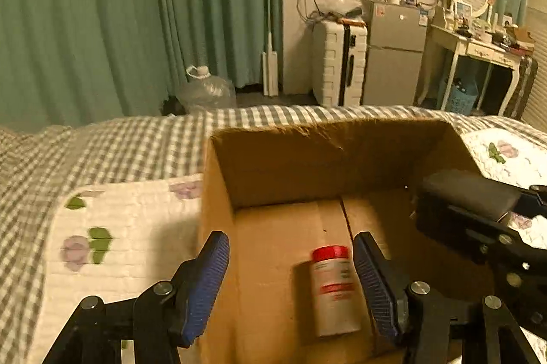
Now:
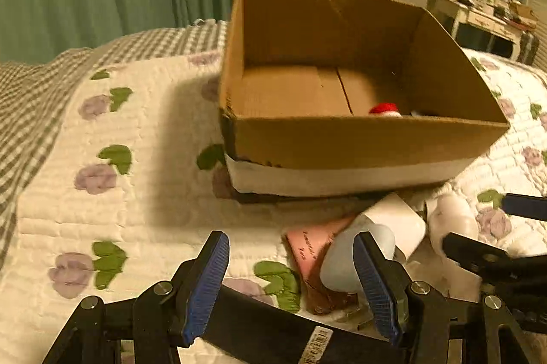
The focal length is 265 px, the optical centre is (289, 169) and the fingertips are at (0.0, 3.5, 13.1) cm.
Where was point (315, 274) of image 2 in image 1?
out of view
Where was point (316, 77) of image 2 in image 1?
[317, 218]
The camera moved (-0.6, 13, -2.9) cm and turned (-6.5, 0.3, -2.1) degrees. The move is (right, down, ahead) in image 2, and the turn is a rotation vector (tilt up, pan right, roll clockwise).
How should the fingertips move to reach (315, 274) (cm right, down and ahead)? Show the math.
In image 1: out of view, so can't triangulate
Depth ≈ 17.3 cm
Right of the camera ≈ 1.8 cm
Down from the camera ≈ 7.4 cm
From the fingertips = (right, down, depth) - fingertips = (1.8, 7.4, 17.3) - (0.0, 3.5, 13.1) = (1.8, 3.9, 4.2) cm
Would the fingertips close on that exact spot? no
